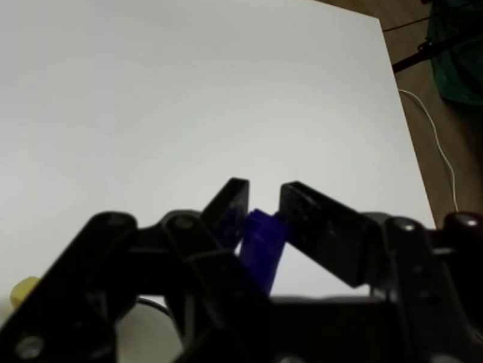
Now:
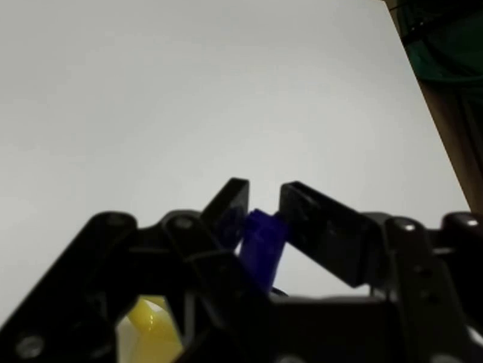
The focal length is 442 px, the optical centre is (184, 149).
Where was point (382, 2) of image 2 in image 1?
[377, 22]
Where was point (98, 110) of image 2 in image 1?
[30, 108]
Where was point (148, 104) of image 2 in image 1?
[86, 105]
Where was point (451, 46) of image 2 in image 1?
[481, 68]
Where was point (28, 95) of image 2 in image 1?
out of view
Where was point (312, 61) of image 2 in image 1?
[280, 75]
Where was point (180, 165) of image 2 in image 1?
[111, 169]
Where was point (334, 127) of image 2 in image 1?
[294, 144]
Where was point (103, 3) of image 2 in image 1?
[54, 3]
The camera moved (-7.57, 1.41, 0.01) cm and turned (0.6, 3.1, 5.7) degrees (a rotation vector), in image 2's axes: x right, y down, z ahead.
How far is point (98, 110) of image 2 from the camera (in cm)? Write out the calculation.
In image 1: (30, 108)
Lens distortion: small
Corrected for the turn = (30, 108) rotated by (-0.6, -3.1, -5.7) degrees = (0, 129)
Disparity in x = 0 - 98 = -98 px
Pixels from centre = 0 - 184 = -184 px
Depth = (focal length * move right - pixels from centre * move ahead) / disparity = (442 * (-7.57) - (-184) * 0.01) / (-98) = (-3345.94 - (-1.84)) / (-98) = -3344.1 / (-98) = 34.1 cm
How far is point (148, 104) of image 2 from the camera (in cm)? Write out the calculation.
In image 1: (86, 105)
Lens distortion: small
Corrected for the turn = (86, 105) rotated by (-0.6, -3.1, -5.7) degrees = (57, 120)
Disparity in x = 57 - 148 = -91 px
Pixels from centre = 57 - 184 = -127 px
Depth = (focal length * move right - pixels from centre * move ahead) / disparity = (442 * (-7.57) - (-127) * 0.01) / (-91) = (-3345.94 - (-1.27)) / (-91) = -3344.67 / (-91) = 36.8 cm
